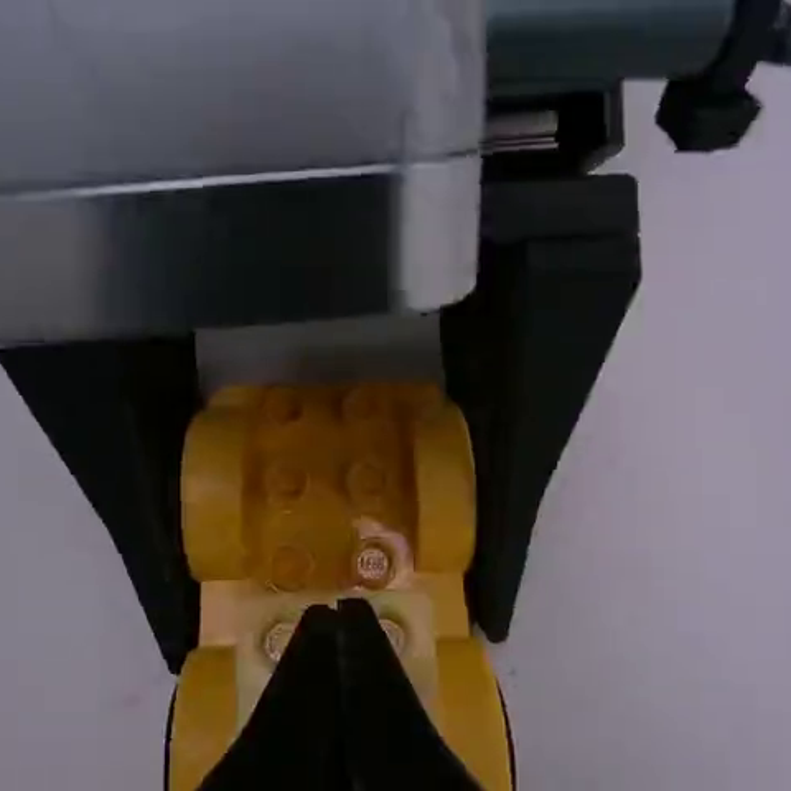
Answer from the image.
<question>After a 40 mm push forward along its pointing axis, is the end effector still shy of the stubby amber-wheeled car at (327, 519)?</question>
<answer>no</answer>
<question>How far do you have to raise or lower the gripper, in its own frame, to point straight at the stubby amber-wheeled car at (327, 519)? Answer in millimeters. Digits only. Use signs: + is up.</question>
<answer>+5</answer>
